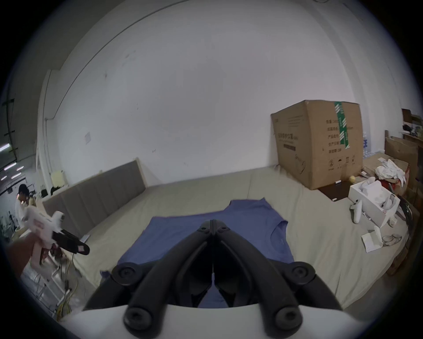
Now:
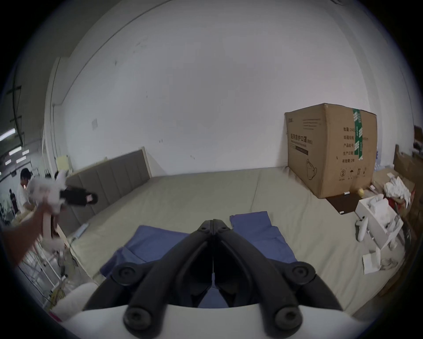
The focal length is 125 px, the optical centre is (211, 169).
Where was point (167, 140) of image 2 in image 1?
[161, 149]
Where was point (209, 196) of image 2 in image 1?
[204, 199]
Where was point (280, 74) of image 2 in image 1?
[263, 77]
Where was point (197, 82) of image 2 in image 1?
[185, 92]
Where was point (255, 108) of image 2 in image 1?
[241, 112]
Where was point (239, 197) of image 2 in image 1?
[233, 197]
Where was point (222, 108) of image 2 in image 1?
[210, 115]
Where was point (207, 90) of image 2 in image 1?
[196, 98]
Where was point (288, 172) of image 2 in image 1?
[279, 169]
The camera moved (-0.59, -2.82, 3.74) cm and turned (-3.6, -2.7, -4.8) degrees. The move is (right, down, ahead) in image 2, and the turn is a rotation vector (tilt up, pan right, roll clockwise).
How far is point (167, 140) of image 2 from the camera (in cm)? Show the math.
In image 1: (161, 149)
Lens distortion: small
Corrected for the turn = (161, 149) rotated by (3.6, 2.7, 4.8) degrees = (169, 137)
Parallax in y = 137 - 140 = -3 px, too small to triangulate
Depth: about 124.3 cm
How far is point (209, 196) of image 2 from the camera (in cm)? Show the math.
In image 1: (204, 199)
Lens distortion: small
Corrected for the turn = (204, 199) rotated by (3.6, 2.7, 4.8) degrees = (208, 190)
Parallax in y = 190 - 196 = -6 px, too small to triangulate
Depth: about 76.5 cm
